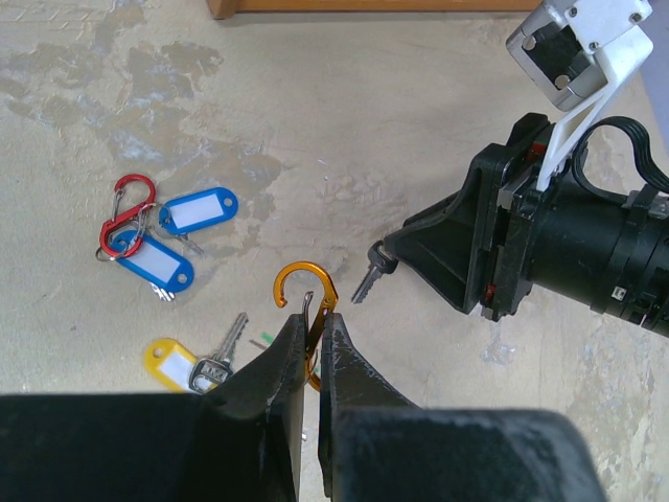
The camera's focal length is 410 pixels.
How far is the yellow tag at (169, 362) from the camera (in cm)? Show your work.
True size ≈ 2.9 cm
Endpoints: (150, 346), (189, 378)
Size in pixels = √((189 - 150)² + (378 - 346)²) = 50 px
Distance from the camera = focal length · true size / size in pixels = 410 · 2.9 / 50 = 23.8 cm
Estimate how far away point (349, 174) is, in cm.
30.4
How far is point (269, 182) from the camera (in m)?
0.28
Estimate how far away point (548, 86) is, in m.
0.17
